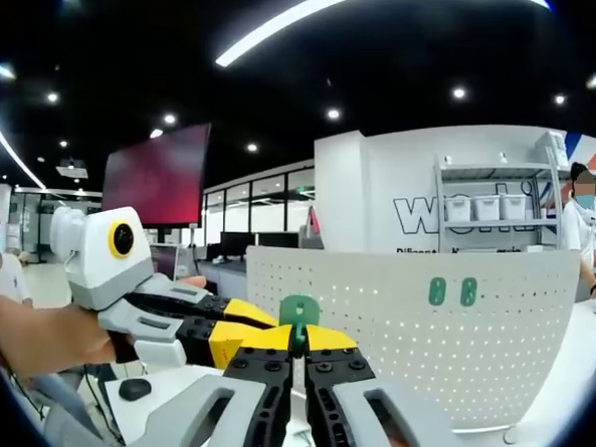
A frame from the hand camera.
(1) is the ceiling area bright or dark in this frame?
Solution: Dark, with bright lights
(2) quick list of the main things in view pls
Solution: Gripper jaws, perforated board, green pieces, large screen, shelf with white bins, computer mouse, people
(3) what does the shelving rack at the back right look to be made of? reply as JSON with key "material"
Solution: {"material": "metal"}
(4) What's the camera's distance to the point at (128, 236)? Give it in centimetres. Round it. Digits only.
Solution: 12
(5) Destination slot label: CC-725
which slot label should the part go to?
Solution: CC-725
